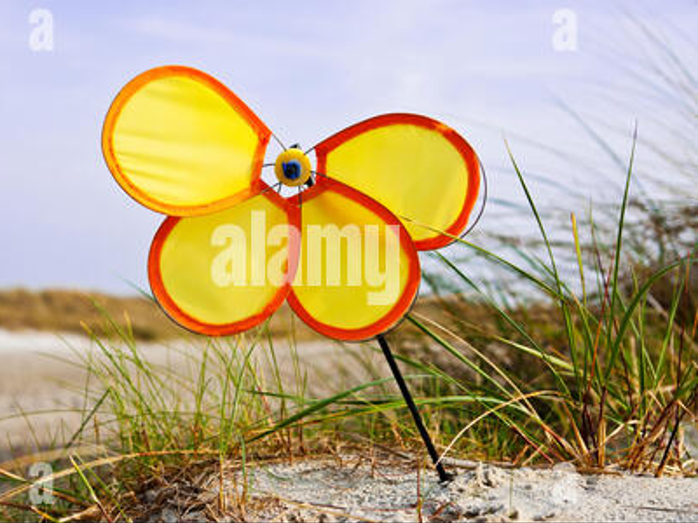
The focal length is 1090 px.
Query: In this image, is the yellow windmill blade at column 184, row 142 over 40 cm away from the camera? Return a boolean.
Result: true
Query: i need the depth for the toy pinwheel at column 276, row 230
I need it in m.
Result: 0.916
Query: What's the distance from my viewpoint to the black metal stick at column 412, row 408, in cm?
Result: 91.1
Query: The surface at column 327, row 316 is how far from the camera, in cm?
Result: 90.7
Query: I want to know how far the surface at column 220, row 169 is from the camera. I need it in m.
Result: 0.920
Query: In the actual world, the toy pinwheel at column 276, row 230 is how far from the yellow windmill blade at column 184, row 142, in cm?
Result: 11.0
